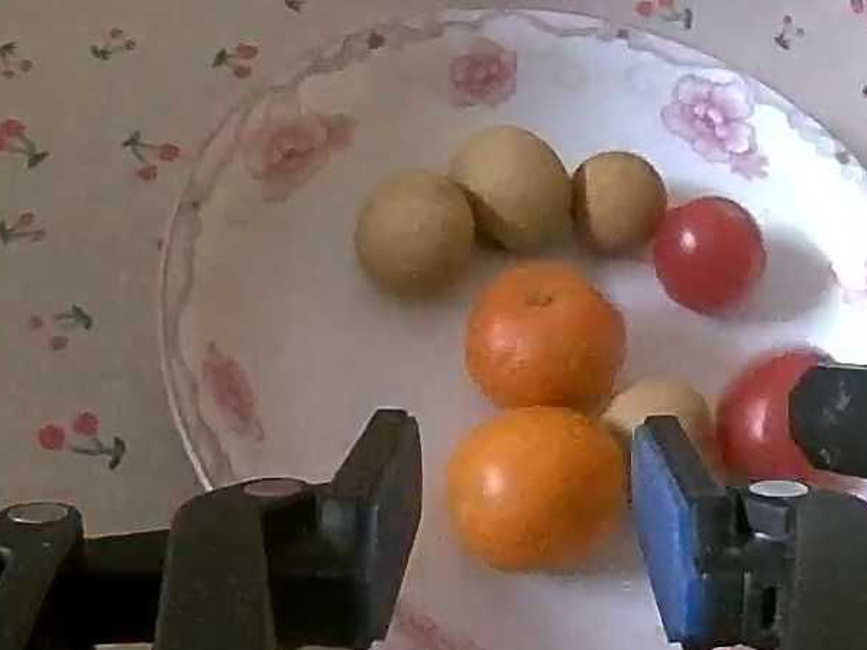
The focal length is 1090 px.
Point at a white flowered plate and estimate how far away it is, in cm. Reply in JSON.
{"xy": [309, 141], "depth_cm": 25.1}
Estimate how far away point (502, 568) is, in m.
0.20
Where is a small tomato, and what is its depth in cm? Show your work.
Pixel: (708, 252)
Edge pixels: (682, 306), (735, 201)
Size in pixels = sqrt((735 - 682)^2 + (306 - 201)^2) = 118 px
Real size ≈ 2.8 cm
Distance = focal length * real size / size in pixels = 1090 * 2.8 / 118 = 25.9 cm
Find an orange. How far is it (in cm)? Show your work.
Pixel: (534, 487)
Edge pixels: (536, 407), (536, 572)
Size in pixels = 572 - 407 = 165 px
Real size ≈ 3.2 cm
Distance = focal length * real size / size in pixels = 1090 * 3.2 / 165 = 21.1 cm
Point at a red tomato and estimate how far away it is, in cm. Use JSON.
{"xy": [756, 414], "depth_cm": 22.1}
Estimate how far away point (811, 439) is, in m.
0.18
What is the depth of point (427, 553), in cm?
20.8
